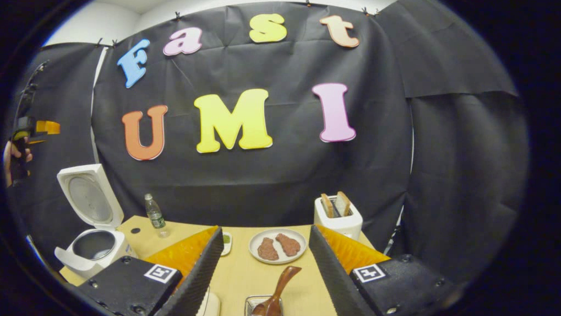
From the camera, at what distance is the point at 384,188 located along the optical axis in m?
0.812

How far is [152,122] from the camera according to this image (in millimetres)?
716

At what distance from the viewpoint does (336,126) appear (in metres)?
0.781

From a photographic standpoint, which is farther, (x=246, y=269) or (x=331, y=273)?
(x=246, y=269)

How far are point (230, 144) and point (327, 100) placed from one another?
0.512m

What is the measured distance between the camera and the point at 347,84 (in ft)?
2.511

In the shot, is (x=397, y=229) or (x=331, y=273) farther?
(x=397, y=229)

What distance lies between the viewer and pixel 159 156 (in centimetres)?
74.1

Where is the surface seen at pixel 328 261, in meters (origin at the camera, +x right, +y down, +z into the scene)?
(0.033, 0.075, 0.092)

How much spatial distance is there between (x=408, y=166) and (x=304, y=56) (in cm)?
86.6

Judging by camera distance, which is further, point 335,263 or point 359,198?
point 359,198

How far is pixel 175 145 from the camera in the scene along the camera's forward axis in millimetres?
748

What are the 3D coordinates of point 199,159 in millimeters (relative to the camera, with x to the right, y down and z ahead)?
(-381, 5, 765)

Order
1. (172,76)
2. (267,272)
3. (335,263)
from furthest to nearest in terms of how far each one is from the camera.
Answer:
(172,76) → (267,272) → (335,263)

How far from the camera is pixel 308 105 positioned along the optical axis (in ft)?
2.553

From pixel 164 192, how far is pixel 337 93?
103.8cm

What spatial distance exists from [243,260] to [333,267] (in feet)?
1.760

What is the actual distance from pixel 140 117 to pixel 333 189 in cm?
109.1

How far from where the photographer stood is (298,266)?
45.5 cm

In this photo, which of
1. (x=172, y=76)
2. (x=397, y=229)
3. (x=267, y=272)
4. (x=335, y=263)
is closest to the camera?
(x=335, y=263)

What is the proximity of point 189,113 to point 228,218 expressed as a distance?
0.613 m

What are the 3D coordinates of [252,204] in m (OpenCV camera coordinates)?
(-0.127, 0.250, 0.796)

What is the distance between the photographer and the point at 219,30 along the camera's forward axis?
70.8 cm
